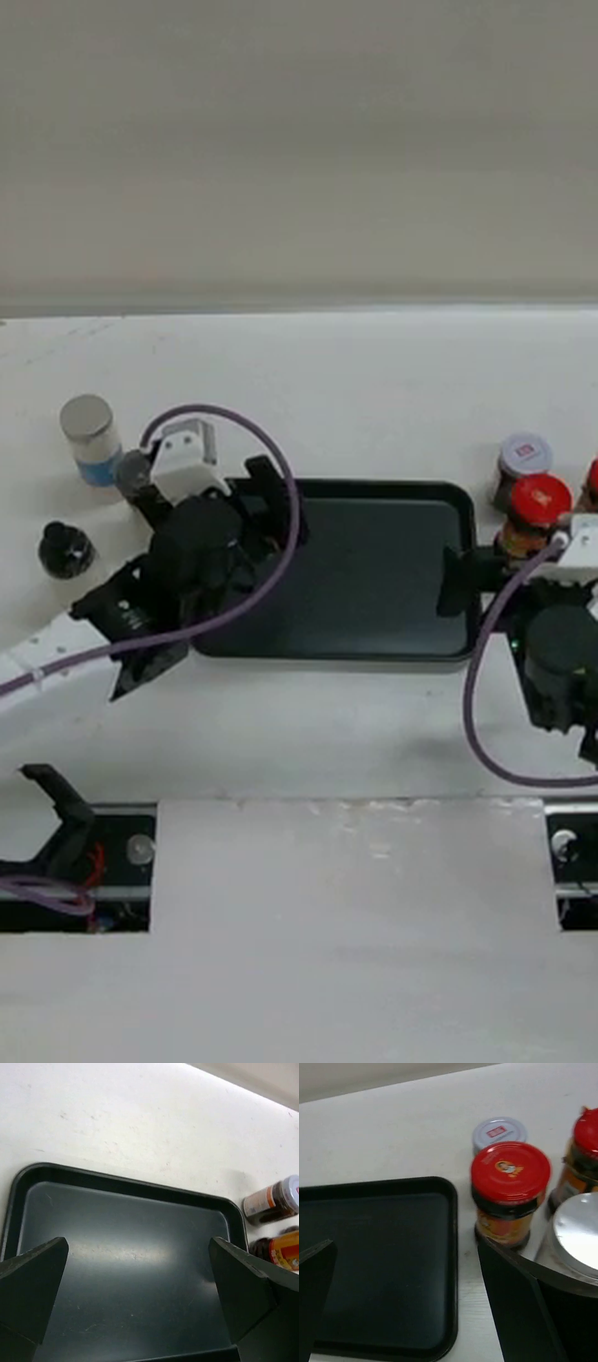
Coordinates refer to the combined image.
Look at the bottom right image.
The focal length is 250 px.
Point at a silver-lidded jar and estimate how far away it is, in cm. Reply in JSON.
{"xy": [581, 1238], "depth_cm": 15.4}
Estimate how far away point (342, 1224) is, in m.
0.390
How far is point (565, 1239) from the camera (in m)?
0.156
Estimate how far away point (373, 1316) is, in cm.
30.3
